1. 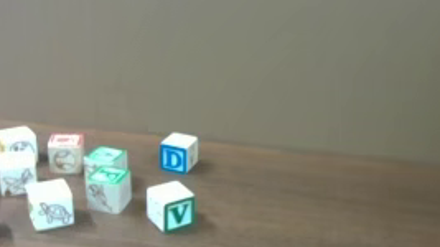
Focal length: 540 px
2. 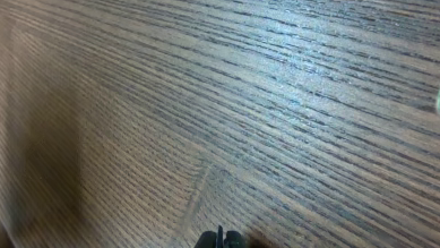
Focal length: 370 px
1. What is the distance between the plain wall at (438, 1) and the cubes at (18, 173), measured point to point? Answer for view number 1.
around 442 millimeters
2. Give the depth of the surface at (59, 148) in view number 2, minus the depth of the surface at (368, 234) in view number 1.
-304 millimeters
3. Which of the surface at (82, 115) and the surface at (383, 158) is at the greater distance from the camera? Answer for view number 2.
the surface at (82, 115)
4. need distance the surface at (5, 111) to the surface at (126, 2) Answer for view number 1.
around 201 millimeters
